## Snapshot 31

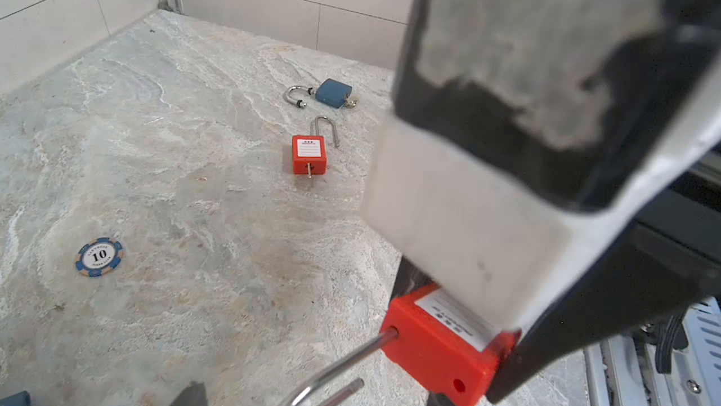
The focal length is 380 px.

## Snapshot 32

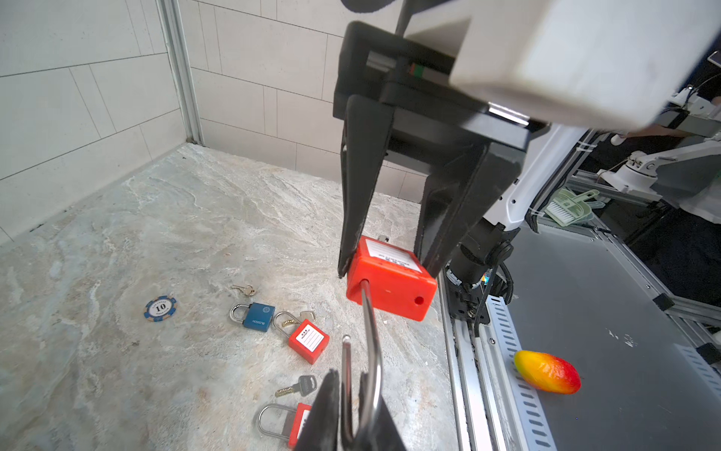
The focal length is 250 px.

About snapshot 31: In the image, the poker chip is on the left.
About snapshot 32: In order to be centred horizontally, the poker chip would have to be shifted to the right.
